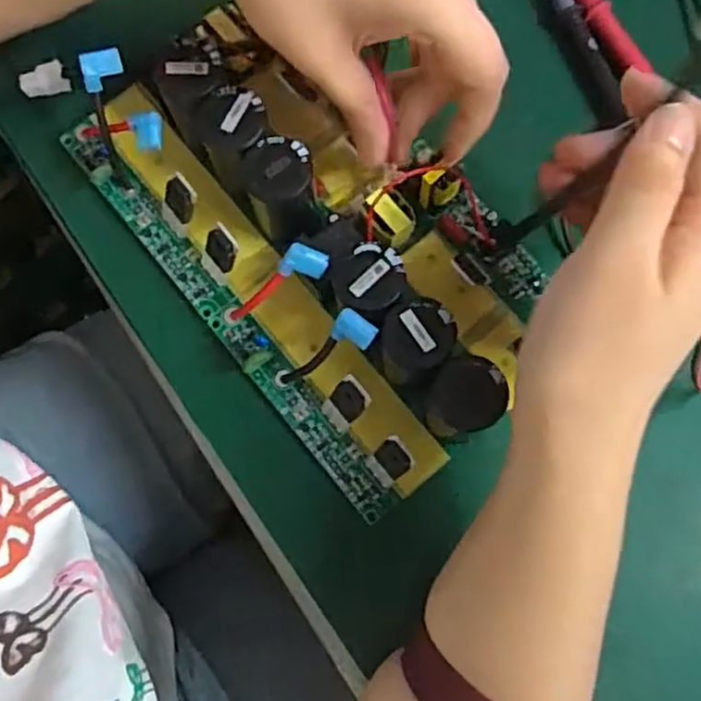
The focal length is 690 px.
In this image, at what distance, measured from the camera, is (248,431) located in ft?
1.062

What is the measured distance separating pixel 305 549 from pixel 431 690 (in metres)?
0.084

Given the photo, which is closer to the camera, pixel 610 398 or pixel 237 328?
pixel 610 398

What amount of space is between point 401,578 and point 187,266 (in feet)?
0.571

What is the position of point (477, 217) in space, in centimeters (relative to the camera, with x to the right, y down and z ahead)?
(6.1, -6.4, 33.3)

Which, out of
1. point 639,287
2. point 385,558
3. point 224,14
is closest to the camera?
point 639,287

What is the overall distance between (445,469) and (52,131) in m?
0.258

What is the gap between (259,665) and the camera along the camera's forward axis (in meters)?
0.488

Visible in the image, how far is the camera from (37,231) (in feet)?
2.528

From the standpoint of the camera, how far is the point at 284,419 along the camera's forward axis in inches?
12.50

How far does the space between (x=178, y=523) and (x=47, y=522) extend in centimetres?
19.8

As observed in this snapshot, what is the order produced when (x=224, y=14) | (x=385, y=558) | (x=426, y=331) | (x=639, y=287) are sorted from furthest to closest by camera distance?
(x=224, y=14)
(x=385, y=558)
(x=426, y=331)
(x=639, y=287)

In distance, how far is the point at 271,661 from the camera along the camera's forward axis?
0.490 metres

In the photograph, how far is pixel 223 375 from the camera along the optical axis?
1.072ft

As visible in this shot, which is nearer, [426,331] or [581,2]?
[426,331]

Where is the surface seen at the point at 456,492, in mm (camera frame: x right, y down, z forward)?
(47, 63, 305)

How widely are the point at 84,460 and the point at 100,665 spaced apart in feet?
0.729

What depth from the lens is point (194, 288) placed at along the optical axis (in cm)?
33.0

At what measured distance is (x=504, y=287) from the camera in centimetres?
32.8

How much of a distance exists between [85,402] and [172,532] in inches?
4.52

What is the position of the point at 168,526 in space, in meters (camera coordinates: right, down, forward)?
(-0.133, 0.128, 0.503)

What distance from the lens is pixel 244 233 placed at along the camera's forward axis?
0.335 metres

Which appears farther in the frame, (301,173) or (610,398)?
(301,173)
